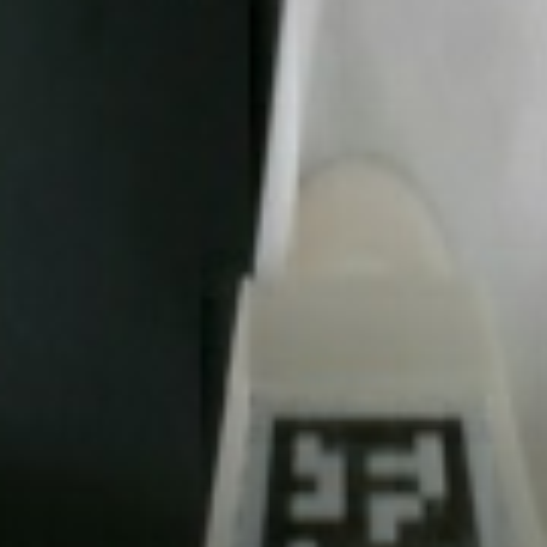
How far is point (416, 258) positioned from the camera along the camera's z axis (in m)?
0.143

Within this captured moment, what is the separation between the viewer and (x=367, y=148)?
14.7 centimetres

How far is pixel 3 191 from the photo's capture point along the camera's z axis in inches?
5.98

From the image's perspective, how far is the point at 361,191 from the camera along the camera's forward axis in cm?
14.3

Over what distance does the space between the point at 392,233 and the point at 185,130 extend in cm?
3.3

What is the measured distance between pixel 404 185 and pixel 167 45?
0.038m

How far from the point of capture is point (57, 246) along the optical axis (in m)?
0.153

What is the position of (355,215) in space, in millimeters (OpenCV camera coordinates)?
(12, -5, 141)

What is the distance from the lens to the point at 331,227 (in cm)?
13.9

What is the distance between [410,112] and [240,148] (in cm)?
2.6

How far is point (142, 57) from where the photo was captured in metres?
0.146

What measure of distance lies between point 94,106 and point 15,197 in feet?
0.051

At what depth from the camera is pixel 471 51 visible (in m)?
0.143

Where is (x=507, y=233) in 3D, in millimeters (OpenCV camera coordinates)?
(36, -3, 148)

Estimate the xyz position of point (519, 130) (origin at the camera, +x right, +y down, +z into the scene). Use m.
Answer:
(0.037, -0.012, 0.145)

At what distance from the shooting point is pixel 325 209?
141mm

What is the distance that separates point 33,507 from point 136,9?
0.052 m
